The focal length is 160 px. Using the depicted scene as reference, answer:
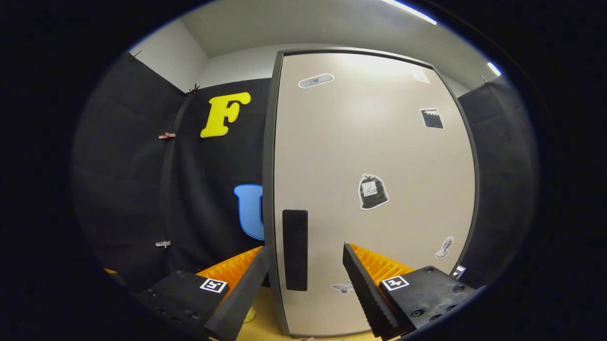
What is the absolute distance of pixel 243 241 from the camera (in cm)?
67.6

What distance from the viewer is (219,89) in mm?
724

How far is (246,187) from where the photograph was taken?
68.9cm

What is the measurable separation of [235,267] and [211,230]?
0.730 metres

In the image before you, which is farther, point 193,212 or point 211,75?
point 211,75

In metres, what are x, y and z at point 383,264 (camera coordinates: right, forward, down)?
(0.060, 0.087, 0.079)

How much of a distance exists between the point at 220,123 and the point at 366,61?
716mm

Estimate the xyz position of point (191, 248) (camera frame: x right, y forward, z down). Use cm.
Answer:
(-59.8, 58.7, 46.4)

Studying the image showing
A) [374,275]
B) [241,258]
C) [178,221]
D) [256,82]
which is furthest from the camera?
[256,82]

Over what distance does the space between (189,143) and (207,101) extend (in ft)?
0.992

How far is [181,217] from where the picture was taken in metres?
0.601

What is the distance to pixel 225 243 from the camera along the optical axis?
2.130 feet

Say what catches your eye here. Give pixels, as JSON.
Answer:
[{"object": "black vertical handle", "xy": [295, 249]}]

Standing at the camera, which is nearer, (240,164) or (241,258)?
(241,258)

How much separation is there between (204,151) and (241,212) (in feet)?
1.293

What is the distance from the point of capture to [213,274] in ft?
0.238

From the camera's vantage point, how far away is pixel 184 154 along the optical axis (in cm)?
65.6

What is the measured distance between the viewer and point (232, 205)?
679 mm
